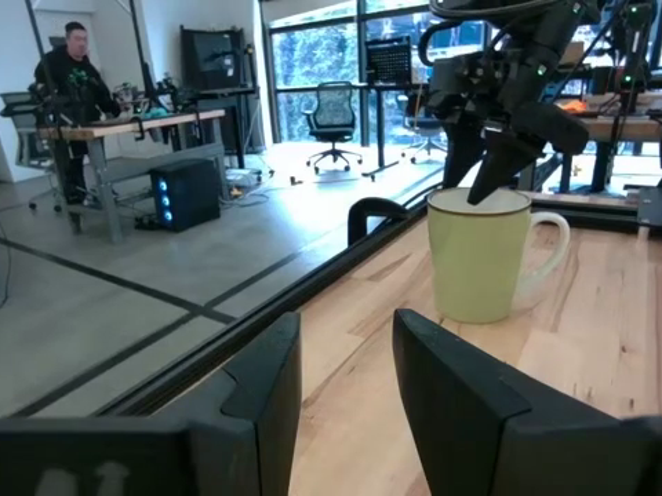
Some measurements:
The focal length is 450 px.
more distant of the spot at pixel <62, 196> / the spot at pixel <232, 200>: the spot at pixel <232, 200>
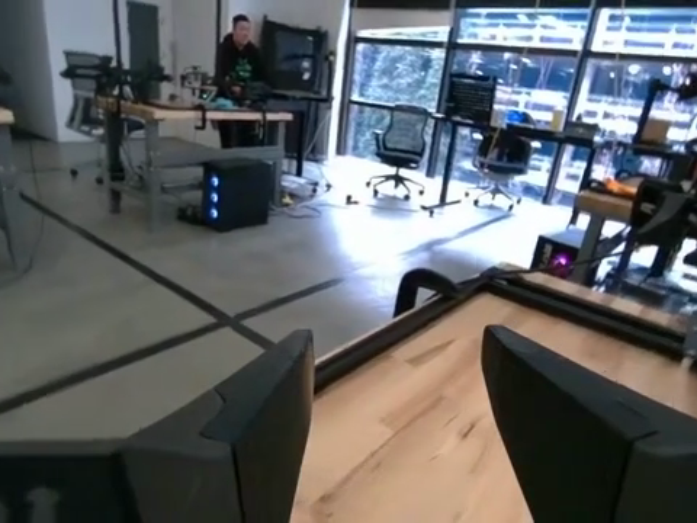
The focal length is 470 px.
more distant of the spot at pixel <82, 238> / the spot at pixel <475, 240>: the spot at pixel <475, 240>
